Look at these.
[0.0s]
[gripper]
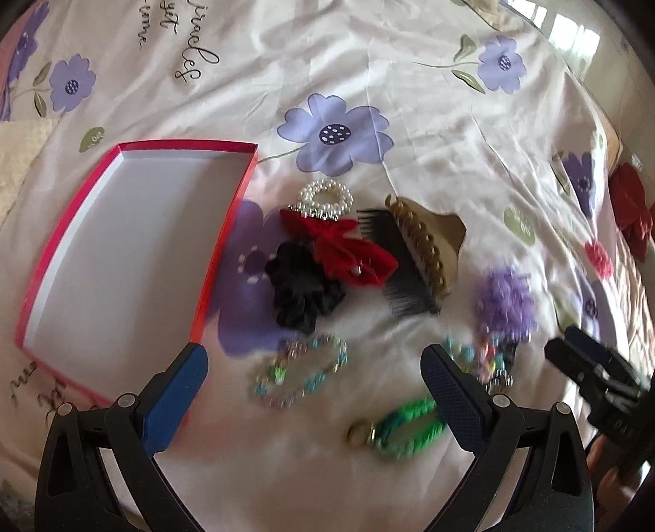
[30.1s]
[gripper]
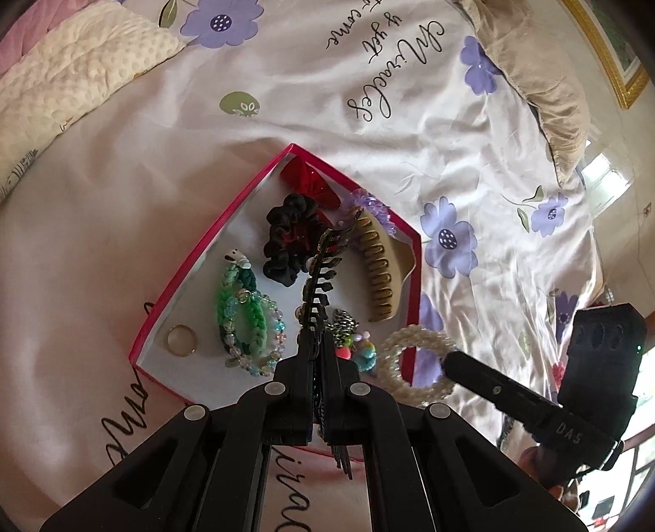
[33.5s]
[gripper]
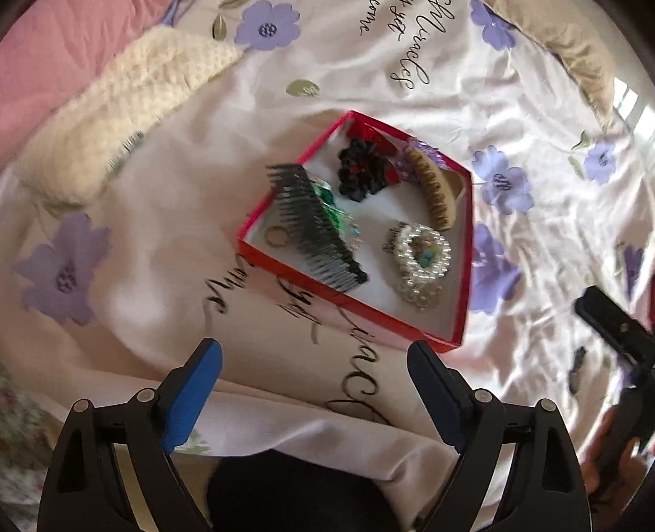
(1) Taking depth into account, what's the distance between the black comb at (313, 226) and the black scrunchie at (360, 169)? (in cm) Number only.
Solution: 11.1
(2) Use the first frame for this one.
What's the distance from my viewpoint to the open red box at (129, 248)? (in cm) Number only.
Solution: 20.4
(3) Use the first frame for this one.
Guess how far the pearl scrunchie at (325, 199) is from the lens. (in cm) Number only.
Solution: 27.8
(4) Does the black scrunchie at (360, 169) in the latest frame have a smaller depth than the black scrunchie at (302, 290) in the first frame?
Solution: No
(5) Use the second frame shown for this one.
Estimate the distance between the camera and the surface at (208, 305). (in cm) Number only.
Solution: 17.9
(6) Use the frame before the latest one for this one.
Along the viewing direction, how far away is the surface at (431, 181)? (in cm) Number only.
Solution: 43.9
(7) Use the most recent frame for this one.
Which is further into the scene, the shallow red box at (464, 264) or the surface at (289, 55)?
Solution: surface at (289, 55)
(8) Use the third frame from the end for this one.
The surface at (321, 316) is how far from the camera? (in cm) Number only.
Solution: 21.1
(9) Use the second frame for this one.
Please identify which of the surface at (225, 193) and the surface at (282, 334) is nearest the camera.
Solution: surface at (282, 334)
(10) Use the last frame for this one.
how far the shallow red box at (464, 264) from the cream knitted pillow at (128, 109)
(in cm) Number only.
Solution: 46.7
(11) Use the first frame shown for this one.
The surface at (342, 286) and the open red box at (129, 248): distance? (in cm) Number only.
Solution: 21.3
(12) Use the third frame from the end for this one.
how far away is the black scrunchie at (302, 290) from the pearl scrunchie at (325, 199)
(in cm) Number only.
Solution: 12.6
